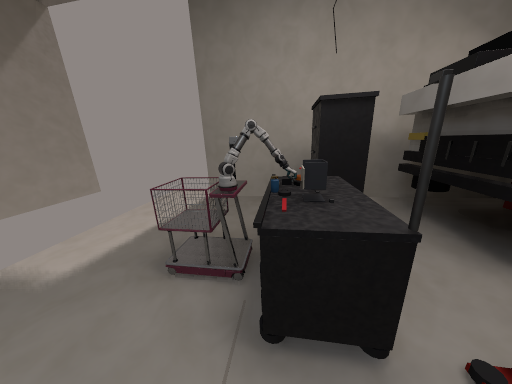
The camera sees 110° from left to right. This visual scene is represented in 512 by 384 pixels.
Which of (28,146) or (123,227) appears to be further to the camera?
(28,146)

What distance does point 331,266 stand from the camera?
2.894ft

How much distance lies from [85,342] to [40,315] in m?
0.600

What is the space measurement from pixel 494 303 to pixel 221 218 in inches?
86.96

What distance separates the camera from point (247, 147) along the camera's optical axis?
12.979ft

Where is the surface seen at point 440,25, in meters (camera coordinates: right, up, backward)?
(3.002, 2.709, -2.917)

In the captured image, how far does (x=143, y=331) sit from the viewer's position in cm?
127.1

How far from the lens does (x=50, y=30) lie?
4.182 m

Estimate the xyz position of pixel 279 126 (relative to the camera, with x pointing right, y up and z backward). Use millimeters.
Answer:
(489, 1363, -3731)

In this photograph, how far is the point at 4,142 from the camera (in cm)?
350.6

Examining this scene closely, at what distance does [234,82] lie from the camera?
3633 millimetres

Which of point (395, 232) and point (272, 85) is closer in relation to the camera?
point (395, 232)

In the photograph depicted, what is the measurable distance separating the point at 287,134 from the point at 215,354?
3.560 metres

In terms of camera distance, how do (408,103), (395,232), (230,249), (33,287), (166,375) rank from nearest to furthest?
(395,232)
(166,375)
(230,249)
(33,287)
(408,103)

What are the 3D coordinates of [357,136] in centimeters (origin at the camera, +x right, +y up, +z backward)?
(125.1, 68.4, -221.0)

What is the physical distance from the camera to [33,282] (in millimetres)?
1786

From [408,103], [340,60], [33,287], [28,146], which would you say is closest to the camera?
[33,287]

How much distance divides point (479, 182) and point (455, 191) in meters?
2.515

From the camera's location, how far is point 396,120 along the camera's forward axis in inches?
132.95

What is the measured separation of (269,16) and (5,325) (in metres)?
5.061

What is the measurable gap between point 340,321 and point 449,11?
4.819 m

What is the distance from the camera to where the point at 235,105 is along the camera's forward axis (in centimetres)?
375.2

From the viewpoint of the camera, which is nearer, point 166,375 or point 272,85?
point 166,375
